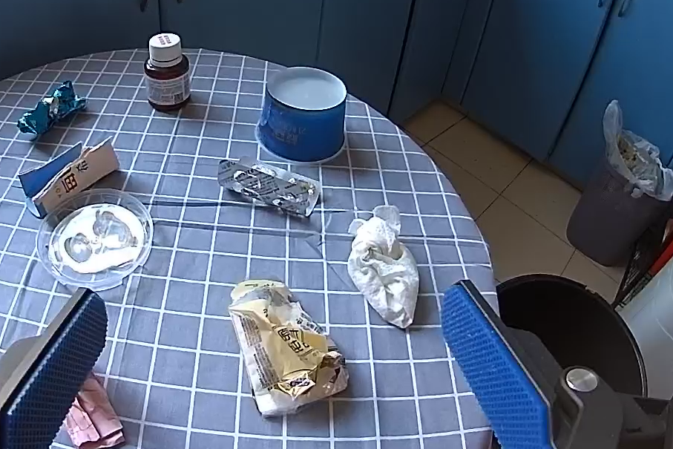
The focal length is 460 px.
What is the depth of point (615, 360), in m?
0.347
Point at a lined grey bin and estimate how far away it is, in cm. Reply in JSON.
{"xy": [619, 194], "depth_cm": 94.4}
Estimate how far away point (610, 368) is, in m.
0.351
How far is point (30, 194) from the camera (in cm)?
34.0
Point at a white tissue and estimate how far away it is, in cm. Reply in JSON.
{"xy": [382, 268], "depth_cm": 29.3}
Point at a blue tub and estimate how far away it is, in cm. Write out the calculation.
Location: (304, 112)
Endpoints: (261, 112), (344, 116)
Size in pixels = sqrt((344 - 261)^2 + (116 - 112)^2) = 83 px
Actual size ≈ 7.2 cm
Distance = focal length * actual size / size in pixels = 460 * 7.2 / 83 = 39.9 cm
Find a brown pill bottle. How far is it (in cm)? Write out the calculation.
Location: (167, 75)
Endpoints: (167, 33), (167, 111)
Size in pixels = 111 - 33 = 78 px
Actual size ≈ 7.7 cm
Distance = focal length * actual size / size in pixels = 460 * 7.7 / 78 = 45.4 cm
